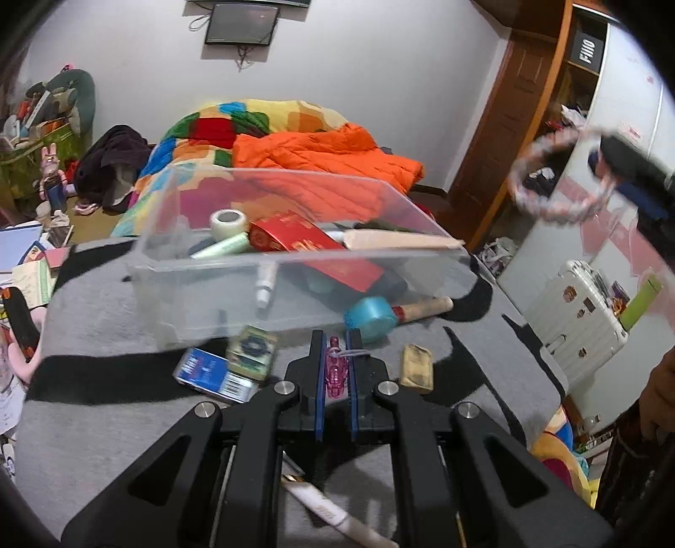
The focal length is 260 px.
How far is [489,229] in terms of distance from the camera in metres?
1.391

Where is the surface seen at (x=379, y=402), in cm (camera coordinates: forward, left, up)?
(7.6, -1.3, -4.2)

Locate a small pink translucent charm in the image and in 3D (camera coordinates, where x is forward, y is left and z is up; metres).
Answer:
(336, 373), at (0.102, 0.001, -0.042)

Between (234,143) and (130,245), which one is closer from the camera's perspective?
(130,245)

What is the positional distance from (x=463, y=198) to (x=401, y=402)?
2.523 metres

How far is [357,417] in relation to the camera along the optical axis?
7.1 centimetres

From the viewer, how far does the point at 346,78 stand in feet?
4.593

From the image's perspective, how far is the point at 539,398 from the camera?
18.2 cm

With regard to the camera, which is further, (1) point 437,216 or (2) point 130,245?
(1) point 437,216

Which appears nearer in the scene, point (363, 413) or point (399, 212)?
point (363, 413)

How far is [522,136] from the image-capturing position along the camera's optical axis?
1462mm

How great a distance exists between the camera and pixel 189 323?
14.8cm

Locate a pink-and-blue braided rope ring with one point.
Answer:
[561, 177]

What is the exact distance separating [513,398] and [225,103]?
1.066 meters

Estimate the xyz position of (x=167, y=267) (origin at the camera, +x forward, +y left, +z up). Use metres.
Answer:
(0.114, 0.088, 0.003)

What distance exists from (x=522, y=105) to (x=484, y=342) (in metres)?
2.284

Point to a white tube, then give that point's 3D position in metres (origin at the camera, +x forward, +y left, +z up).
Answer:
(265, 283), at (0.151, 0.044, -0.006)

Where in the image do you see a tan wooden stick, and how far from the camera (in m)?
(422, 307), 0.232 m

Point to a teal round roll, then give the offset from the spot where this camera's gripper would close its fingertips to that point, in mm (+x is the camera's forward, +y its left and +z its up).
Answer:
[370,312], offset (53, -24, 6)

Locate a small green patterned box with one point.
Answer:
(252, 350)

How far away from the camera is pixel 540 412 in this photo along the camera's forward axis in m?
0.169

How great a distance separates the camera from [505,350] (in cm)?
23.1

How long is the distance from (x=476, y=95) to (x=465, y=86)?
182 mm
